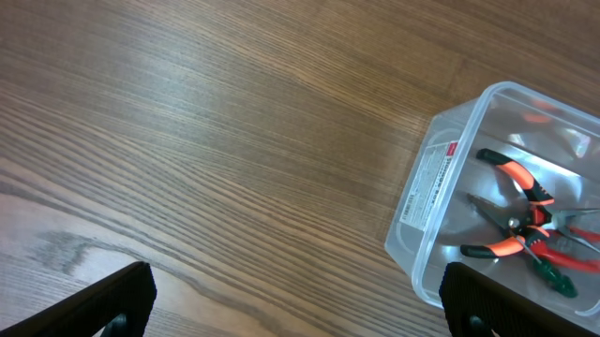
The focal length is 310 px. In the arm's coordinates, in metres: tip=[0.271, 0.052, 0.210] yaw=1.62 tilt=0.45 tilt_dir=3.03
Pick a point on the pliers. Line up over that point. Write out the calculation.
Pliers: at (534, 223)
Spot straight below the gripper: (282, 198)
Gap right in the picture ≈ 0.267 m
Gap up in the picture ≈ -0.025 m
Picture right, in the arm's axes = (cos(yaw), sin(yaw)) = (cos(1.62), sin(1.62)) = (-0.049, 0.999)
Picture up, in the arm's axes = (-sin(yaw), cos(yaw)) = (-0.999, -0.049)
Move = gap right × picture right + gap up × picture up = 0.267 × (-0.049, 0.999) + (-0.025) × (-0.999, -0.049) = (0.012, 0.268) m
Goal = tip + move = (0.271, 0.052) + (0.012, 0.268) = (0.283, 0.320) m
Distance to move = √(0.012² + 0.268²) = 0.268 m
Lined up to begin with (within 0.02 m)? 0.268 ≥ 0.02, so no
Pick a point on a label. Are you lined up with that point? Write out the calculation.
Label: at (438, 153)
Spot straight below the gripper: (282, 198)
Gap right in the picture ≈ 0.136 m
Gap up in the picture ≈ 0.046 m
Picture right, in the arm's axes = (cos(yaw), sin(yaw)) = (cos(1.62), sin(1.62)) = (-0.049, 0.999)
Picture up, in the arm's axes = (-sin(yaw), cos(yaw)) = (-0.999, -0.049)
Move = gap right × picture right + gap up × picture up = 0.136 × (-0.049, 0.999) + 0.046 × (-0.999, -0.049) = (-0.053, 0.134) m
Goal = tip + move = (0.271, 0.052) + (-0.053, 0.134) = (0.218, 0.186) m
Distance to move = √((-0.053)² + 0.134²) = 0.144 m
Lined up (within 0.02 m)? 0.144 ≥ 0.02, so no
